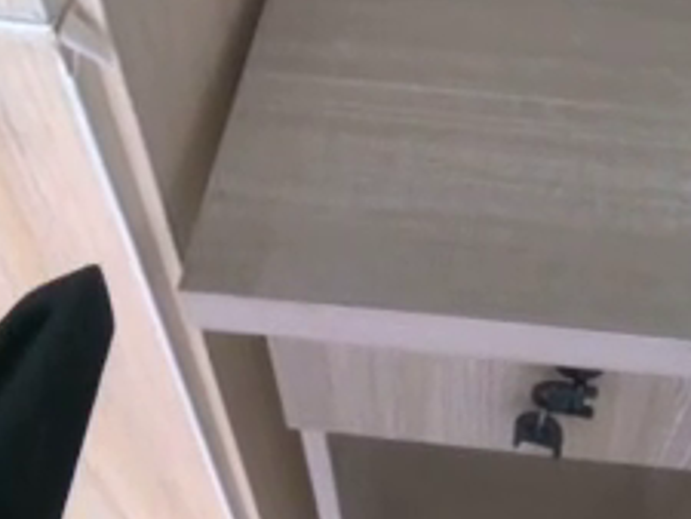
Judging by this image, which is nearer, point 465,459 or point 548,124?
point 548,124

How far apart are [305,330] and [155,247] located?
8.6 cm

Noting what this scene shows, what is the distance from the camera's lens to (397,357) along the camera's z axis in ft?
1.509

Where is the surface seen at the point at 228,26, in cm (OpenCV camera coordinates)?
(-5.7, -11.2, 51.4)

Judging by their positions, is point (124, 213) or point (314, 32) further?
point (314, 32)

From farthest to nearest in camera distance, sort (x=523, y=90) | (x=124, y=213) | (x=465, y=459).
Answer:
(x=465, y=459) → (x=523, y=90) → (x=124, y=213)

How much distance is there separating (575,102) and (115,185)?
0.696ft

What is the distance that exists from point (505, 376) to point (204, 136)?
0.181m

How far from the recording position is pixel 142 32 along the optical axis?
0.413 m

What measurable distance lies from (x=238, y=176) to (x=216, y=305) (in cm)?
6.5

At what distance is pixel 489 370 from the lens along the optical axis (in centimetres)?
45.6

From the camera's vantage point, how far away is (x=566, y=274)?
16.51 inches

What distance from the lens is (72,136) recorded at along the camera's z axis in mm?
402

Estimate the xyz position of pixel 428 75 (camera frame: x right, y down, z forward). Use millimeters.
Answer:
(39, -86, 494)

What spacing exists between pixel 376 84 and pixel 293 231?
0.095 meters

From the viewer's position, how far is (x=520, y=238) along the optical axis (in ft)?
1.418

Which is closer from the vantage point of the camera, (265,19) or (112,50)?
(112,50)

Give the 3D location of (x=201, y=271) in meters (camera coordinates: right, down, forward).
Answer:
(-0.060, 0.006, 0.429)

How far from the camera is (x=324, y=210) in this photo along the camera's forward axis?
0.446 meters

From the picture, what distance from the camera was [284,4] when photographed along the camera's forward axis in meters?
0.528

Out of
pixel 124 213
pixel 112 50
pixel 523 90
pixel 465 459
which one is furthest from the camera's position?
pixel 465 459

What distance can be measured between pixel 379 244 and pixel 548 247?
0.232 ft

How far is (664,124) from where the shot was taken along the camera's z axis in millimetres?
470
